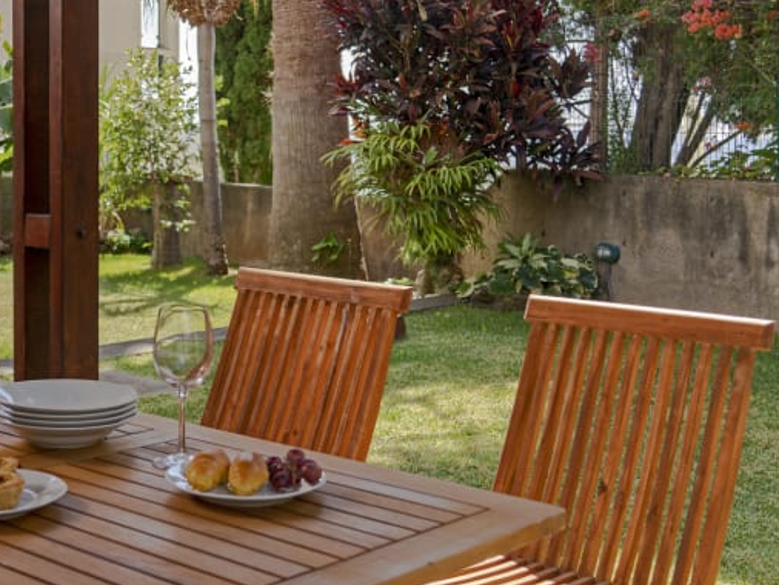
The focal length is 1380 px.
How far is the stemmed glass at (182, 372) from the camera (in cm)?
248.8
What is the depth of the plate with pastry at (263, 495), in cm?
222.5
